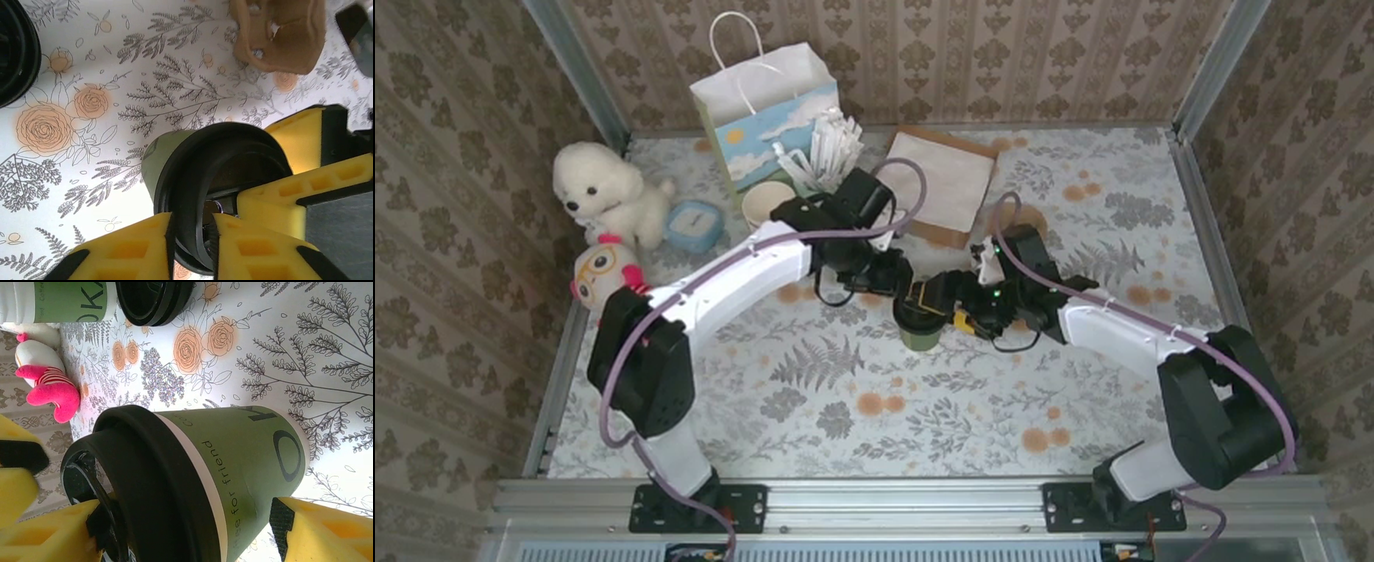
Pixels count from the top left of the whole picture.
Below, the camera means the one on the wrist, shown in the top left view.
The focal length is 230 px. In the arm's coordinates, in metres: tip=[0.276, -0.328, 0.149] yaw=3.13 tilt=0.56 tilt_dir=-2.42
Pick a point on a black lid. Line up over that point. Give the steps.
Black lid: at (192, 175)
Where the gripper would land: (169, 201)
Gap right in the picture ~ 0.011 m
Gap up in the picture ~ 0.014 m
Picture right, in the arm's axes = (cos(yaw), sin(yaw)) = (cos(3.13), sin(3.13)) = (-1.000, 0.012)
Picture up, in the arm's axes = (-sin(yaw), cos(yaw)) = (-0.012, -1.000)
Move = gap right * picture right + gap up * picture up = 0.011 * (-1.000, 0.012) + 0.014 * (-0.012, -1.000) = (-0.011, -0.014) m
Target = tip + move = (0.276, -0.328) + (-0.011, -0.014) = (0.265, -0.342) m
Distance to move = sqrt((-0.011)**2 + (-0.014)**2) = 0.018 m
Already lined up (within 0.02 m)? 0.018 < 0.02, so yes
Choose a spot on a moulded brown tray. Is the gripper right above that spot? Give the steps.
Moulded brown tray: at (279, 35)
Where the gripper would land: (169, 201)
Gap right in the picture ~ 0.165 m
Gap up in the picture ~ 0.136 m
Picture right, in the arm's axes = (cos(yaw), sin(yaw)) = (cos(3.13), sin(3.13)) = (-1.000, 0.012)
Picture up, in the arm's axes = (-sin(yaw), cos(yaw)) = (-0.012, -1.000)
Move = gap right * picture right + gap up * picture up = 0.165 * (-1.000, 0.012) + 0.136 * (-0.012, -1.000) = (-0.167, -0.134) m
Target = tip + move = (0.276, -0.328) + (-0.167, -0.134) = (0.109, -0.462) m
Distance to move = sqrt((-0.167)**2 + (-0.134)**2) = 0.214 m
Lined up (within 0.02 m)? 0.214 >= 0.02, so no
